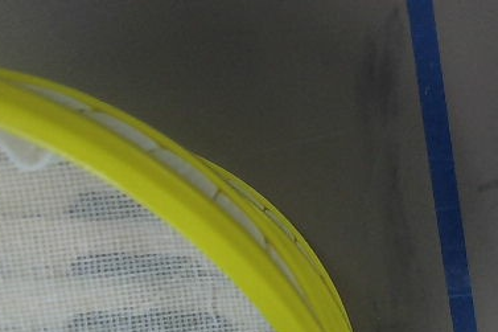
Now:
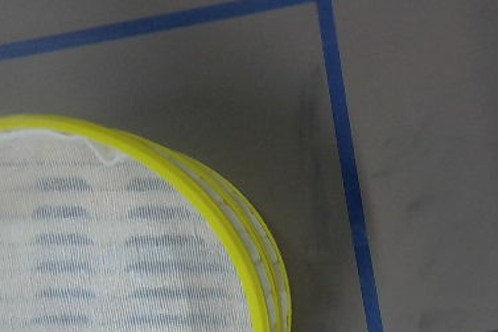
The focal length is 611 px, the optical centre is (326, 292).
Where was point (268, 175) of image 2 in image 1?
[314, 187]
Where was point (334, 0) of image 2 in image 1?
out of view
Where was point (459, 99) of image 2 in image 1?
out of view
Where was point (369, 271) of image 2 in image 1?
out of view
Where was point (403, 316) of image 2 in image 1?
out of view
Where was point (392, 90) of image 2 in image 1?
out of view
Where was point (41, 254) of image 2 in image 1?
out of view
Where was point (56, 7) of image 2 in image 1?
out of view
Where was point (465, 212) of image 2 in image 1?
out of view
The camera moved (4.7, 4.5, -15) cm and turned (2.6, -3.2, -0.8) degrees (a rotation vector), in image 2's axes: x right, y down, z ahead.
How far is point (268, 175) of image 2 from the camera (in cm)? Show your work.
Match in image 1: (314, 187)
Lens distortion: small
Corrected for the turn = (314, 187) rotated by (-2.6, 3.2, 0.8) degrees = (349, 215)
Disparity in x = 349 − 268 = 81 px
Pixels from centre = 349 − 326 = 23 px
Depth = (focal length × move right − pixels from centre × move ahead) ÷ disparity = (611 × 4.7 − 23 × (-15)) ÷ 81 = (2871.7 − (-345)) ÷ 81 = 3216.7 ÷ 81 = 39.7 cm
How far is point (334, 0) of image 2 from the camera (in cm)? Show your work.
Match in image 1: out of view, so can't triangulate
Depth by eye ≈ 38.2 cm
